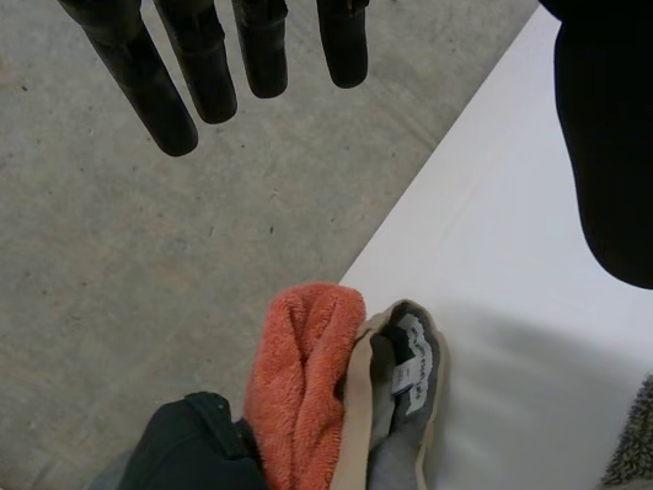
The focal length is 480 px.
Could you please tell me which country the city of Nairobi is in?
Kenya
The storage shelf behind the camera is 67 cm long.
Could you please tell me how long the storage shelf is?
The storage shelf is 67 cm long.
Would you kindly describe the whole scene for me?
Black robotic fingers reach in from the top of the view, above a speckled grey floor and a smooth white surface. Near the bottom, a folded orange towel sits beside a beige-edged grey fabric item with a printed tag inside. Something dark is at the lower left, and a patch of fuzzy, brownish-grey material shows at the lower right.
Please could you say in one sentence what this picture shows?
It shows a robot hand's dark fingers above a white surface and a grey floor, with an orange towel and a tan-and-grey fabric item at the bottom.
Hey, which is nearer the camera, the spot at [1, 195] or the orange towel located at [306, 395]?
The orange towel located at [306, 395]
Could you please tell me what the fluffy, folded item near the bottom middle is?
It looks like a folded terry-cloth towel.
